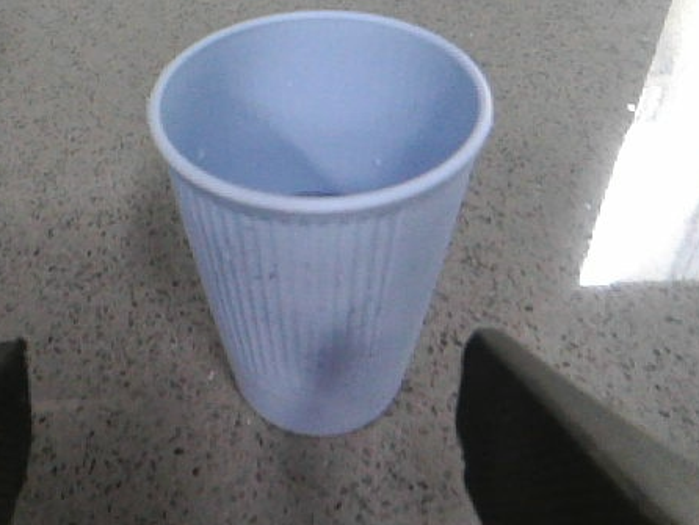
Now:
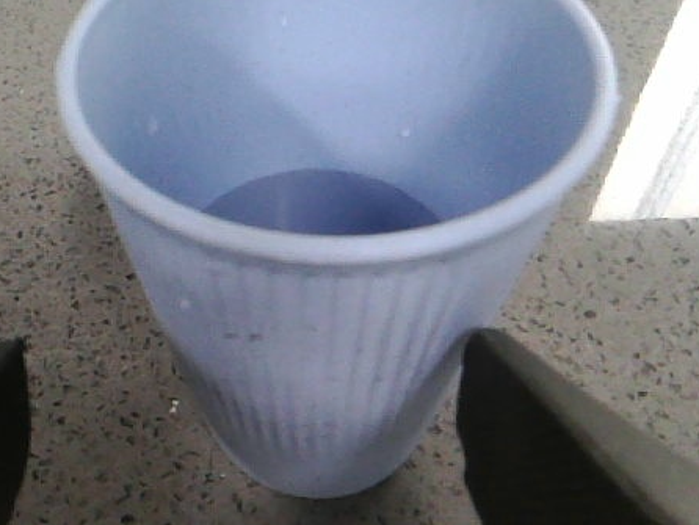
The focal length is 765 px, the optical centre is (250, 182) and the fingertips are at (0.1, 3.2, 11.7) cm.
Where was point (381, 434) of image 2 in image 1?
[359, 367]
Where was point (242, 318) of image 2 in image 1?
[264, 262]
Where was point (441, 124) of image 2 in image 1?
[401, 155]
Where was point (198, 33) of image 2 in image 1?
[233, 91]
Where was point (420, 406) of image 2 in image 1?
[386, 343]
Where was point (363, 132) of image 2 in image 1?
[348, 162]
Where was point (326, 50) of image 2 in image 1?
[320, 104]
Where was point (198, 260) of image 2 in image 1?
[236, 220]
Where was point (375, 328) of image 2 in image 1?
[346, 265]
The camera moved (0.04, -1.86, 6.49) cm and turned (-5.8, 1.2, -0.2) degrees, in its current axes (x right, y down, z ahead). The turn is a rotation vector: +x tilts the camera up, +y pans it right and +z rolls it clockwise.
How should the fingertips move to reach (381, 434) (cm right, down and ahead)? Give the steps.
Same point in image 1: (359, 367)
Lens distortion: small
With the camera's turn undone = (359, 367) rotated by (5.8, -1.2, 0.2) degrees = (340, 287)
Shift in y = 287 - 434 = -147 px
Pixels from centre = 287 - 182 = 105 px
Depth = (focal length * move down - pixels from centre * move ahead) / shift = (765 * (-1.86) - 105 * 6.49) / (-147) = (-1422.9 - 681.45) / (-147) = -2104.35 / (-147) = 14.3 cm
Right of the camera = (x - centre x) * depth / focal length = (381 - 250) * 14.3 / 765 = 2.4 cm
Down from the camera = (y - centre y) * depth / focal length = (434 - 182) * 14.3 / 765 = 4.7 cm
Offset = (right, down, depth) - fingertips = (2.4, 4.7, 14.3) - (0.1, 3.2, 11.7) = (2.3, 1.5, 2.6) cm
Would the fingertips close on that exact spot? no
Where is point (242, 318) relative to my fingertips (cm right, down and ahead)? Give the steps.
Same point in image 1: (264, 262)
Lens distortion: small
With the camera's turn undone = (264, 262) rotated by (5.8, -1.2, 0.2) degrees = (248, 184)
Shift in y = 184 - 318 = -134 px
Pixels from centre = 184 - 182 = 2 px
Depth = (focal length * move down - pixels from centre * move ahead) / shift = (765 * (-1.86) - 2 * 6.49) / (-134) = (-1422.9 - 12.98) / (-134) = -1435.88 / (-134) = 10.7 cm
Right of the camera = (x - centre x) * depth / focal length = (242 - 250) * 10.7 / 765 = -0.1 cm
Down from the camera = (y - centre y) * depth / focal length = (318 - 182) * 10.7 / 765 = 1.9 cm
Offset = (right, down, depth) - fingertips = (-0.1, 1.9, 10.7) - (0.1, 3.2, 11.7) = (-0.2, -1.3, -1.0) cm
Would the fingertips close on that exact spot? maybe
